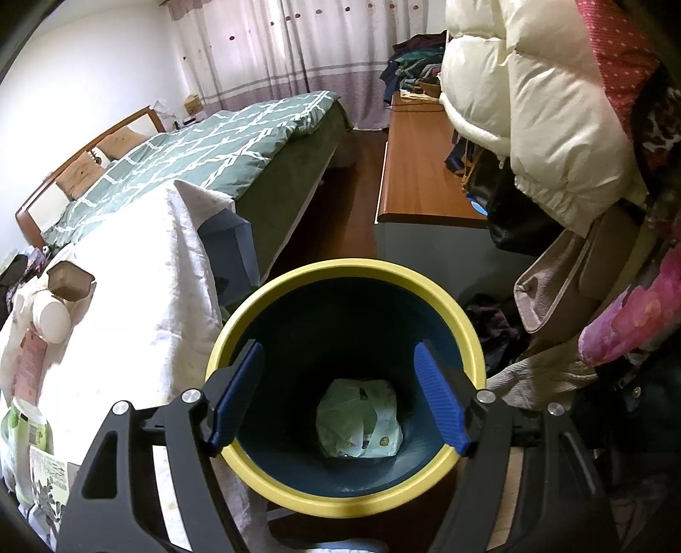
(1) Need the farther of the bed at pixel 192,149 and the yellow-rimmed dark blue bin at pixel 341,272 from the camera.
Solution: Probably the bed.
(2) I want to know how far the wooden bench at pixel 422,179 is from the camera. Report lengths in inches.
Solution: 23.5 inches.
(3) For my depth test, please say which of the spot at 288,215 and the crumpled green bag at pixel 362,419 is the farther object.
Solution: It would be the spot at 288,215.
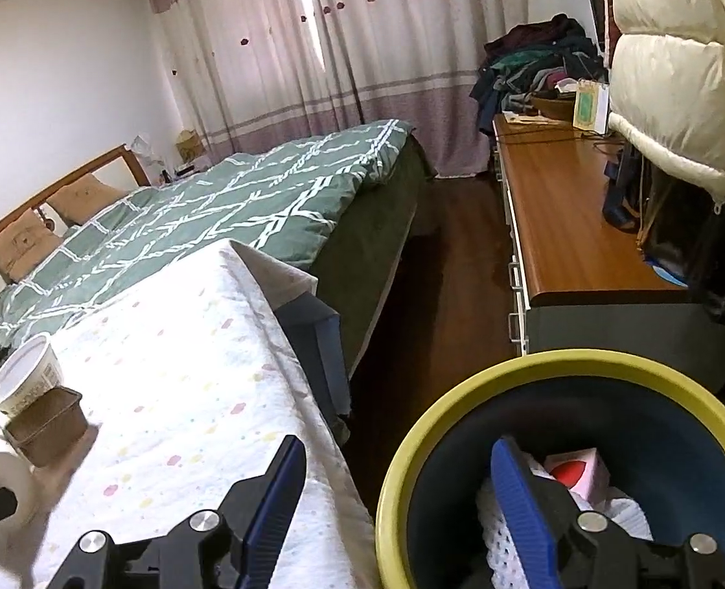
(4) Need the farther of the wooden sideboard at pixel 570,214 and the yellow-rimmed blue bin at pixel 570,369 from the camera.
Solution: Probably the wooden sideboard.
(5) I want to know how far the spot at 483,206 is from the camera. Report lengths in inches.
Solution: 90.9 inches.
(6) For my depth test, please say which of the spot at 504,118 and the spot at 440,418 is the farther object.
Solution: It would be the spot at 504,118.
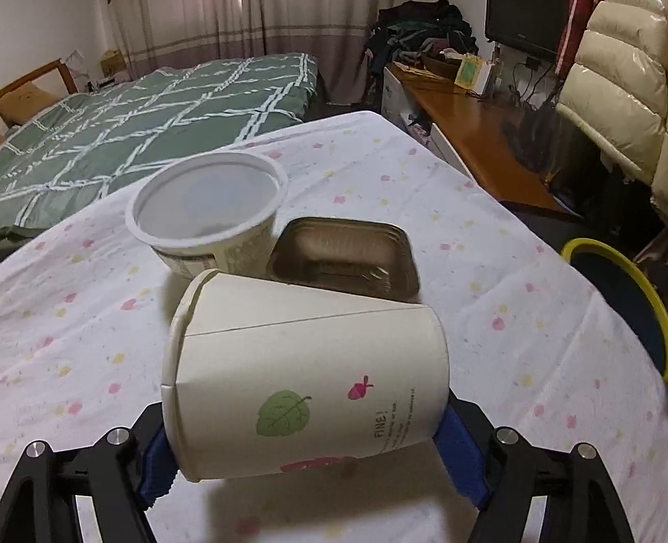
(7) Need the farther of the spot at 461,168 and the green bed at pixel 132,124 from the camera.
Solution: Probably the green bed at pixel 132,124.
(8) I want to know how far the white paper cup at pixel 306,380 is from the camera. Report lengths in inches.
Solution: 3.2 inches.
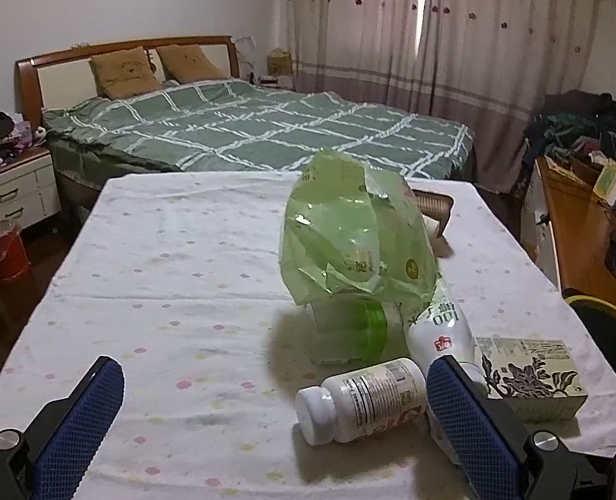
(9) Need the farther of the pill bottle at pixel 363,398 and the spot at 150,100 from the camera.
Solution: Probably the spot at 150,100.
(10) I want to know how far the table at pixel 165,285 is from the camera. Report lengths in inches.
Solution: 14.4 inches.
